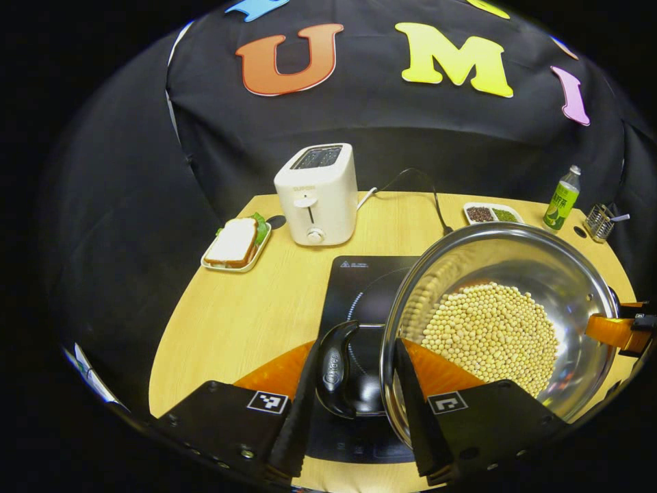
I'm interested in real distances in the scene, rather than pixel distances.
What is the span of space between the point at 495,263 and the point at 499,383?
169 millimetres

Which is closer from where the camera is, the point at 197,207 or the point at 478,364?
the point at 478,364

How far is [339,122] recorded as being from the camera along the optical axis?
1.647 feet

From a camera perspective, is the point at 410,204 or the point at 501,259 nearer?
the point at 501,259

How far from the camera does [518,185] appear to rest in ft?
1.621

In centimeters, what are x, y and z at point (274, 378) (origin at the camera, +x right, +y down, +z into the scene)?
(-3.1, 7.5, 9.1)

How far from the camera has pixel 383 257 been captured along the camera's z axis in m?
0.316

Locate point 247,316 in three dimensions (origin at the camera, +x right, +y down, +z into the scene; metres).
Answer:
(-0.136, 0.127, 0.325)

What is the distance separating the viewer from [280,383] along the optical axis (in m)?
0.086

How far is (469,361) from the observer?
139 millimetres

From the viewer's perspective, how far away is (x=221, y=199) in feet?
2.329

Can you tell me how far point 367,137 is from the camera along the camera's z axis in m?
0.523

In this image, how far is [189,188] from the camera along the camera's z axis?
2.013ft

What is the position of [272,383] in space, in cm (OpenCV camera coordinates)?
(-3.1, 7.5, 8.5)

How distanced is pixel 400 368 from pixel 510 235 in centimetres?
17.3

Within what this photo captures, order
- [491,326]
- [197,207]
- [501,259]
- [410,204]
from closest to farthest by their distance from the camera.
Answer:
[491,326] < [501,259] < [410,204] < [197,207]

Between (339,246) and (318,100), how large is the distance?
44.4 cm

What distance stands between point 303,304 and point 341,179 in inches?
8.96

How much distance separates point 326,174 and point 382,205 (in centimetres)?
22.9

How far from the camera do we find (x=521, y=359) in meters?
0.122

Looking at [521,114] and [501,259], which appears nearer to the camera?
[501,259]

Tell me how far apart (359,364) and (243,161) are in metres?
0.670

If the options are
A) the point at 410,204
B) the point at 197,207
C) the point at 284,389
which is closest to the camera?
the point at 284,389
